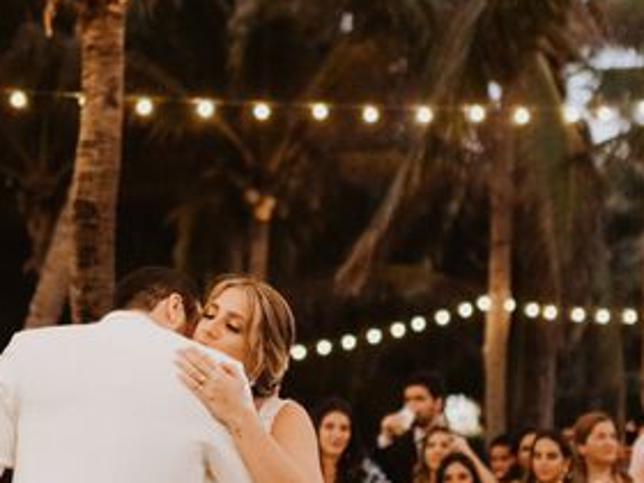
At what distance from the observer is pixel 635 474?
10701mm

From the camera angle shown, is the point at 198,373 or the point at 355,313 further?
the point at 355,313

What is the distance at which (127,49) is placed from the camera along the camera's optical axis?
23157mm

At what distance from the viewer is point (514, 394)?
2737cm

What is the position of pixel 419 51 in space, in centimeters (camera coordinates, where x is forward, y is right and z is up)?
(2259, 126, 245)

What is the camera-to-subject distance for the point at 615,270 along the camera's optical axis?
113 ft

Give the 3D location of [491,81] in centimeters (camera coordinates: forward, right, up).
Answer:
(1530, 148, 140)

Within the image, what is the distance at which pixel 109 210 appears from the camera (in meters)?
10.6

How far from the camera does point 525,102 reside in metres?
21.1

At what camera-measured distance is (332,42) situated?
2388 cm

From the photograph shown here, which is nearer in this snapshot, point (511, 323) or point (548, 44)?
point (548, 44)

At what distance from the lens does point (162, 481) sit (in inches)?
149

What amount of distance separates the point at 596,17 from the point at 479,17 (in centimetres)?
707

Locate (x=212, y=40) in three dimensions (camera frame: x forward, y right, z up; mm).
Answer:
(23536, -1481, 2728)

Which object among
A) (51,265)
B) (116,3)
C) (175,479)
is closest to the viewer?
(175,479)

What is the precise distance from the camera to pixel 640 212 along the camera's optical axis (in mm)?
35205

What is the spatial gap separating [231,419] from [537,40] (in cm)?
1172

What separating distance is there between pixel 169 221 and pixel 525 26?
1070 cm

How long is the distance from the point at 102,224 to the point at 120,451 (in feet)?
22.4

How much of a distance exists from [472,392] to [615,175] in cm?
474

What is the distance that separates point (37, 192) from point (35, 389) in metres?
20.0

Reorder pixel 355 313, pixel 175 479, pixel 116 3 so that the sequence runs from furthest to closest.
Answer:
pixel 355 313 > pixel 116 3 > pixel 175 479
